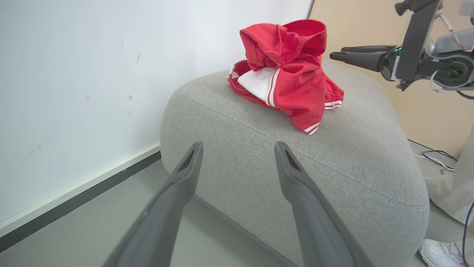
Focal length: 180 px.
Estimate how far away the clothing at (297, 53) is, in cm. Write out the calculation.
Actual span ≈ 16.5 cm
Edges: (268, 106), (317, 20)
Apparent span = √((317 − 268)² + (106 − 20)²) = 99 px
Depth = focal length × actual span ÷ apparent span = 180 × 16.5 ÷ 99 = 30.0 cm
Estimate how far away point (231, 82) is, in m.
0.360
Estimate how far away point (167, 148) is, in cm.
41.3
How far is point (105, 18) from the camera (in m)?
0.323
